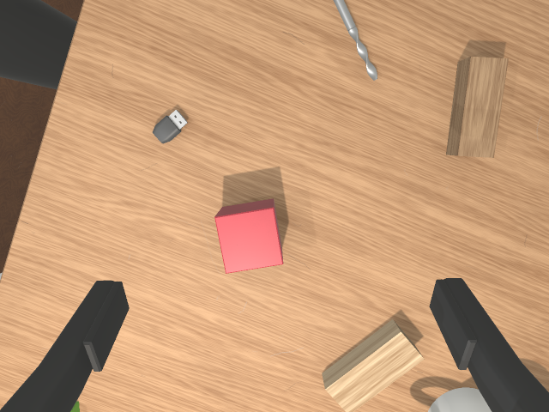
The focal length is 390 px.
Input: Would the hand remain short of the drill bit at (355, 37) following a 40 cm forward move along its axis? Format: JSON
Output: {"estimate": false}
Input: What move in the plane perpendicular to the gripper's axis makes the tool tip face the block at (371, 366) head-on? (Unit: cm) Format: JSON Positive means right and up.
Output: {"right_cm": 8.5, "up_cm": -21.8}
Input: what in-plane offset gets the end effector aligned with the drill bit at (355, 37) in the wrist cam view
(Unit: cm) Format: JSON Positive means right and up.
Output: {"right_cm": 6.4, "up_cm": 4.0}
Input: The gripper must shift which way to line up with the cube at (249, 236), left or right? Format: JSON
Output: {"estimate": "left"}
